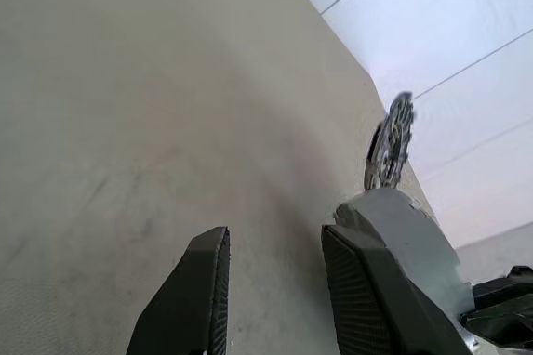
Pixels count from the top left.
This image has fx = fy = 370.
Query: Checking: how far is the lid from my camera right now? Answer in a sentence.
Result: The camera sees the lid at a depth of 23.3 centimeters.
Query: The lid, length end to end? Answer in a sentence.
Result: The length of the lid is about 6.1 centimeters.
